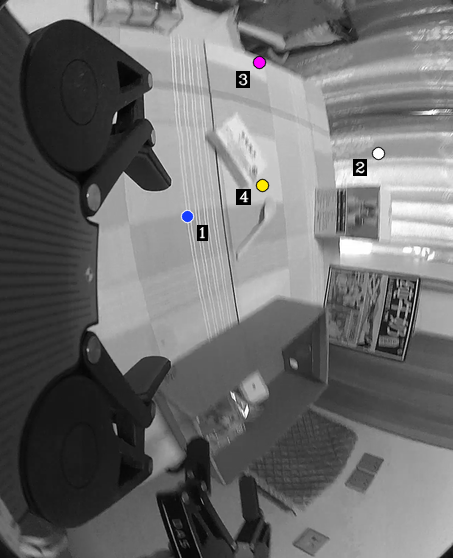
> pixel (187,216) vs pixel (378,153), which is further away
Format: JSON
{"value": "pixel (378,153)"}
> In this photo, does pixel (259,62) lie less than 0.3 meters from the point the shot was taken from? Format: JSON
{"value": false}
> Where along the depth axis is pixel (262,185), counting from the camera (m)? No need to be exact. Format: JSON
{"value_m": 0.50}
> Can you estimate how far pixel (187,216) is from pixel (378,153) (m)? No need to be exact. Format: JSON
{"value_m": 1.38}
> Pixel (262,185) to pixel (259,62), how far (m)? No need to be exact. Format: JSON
{"value_m": 0.31}
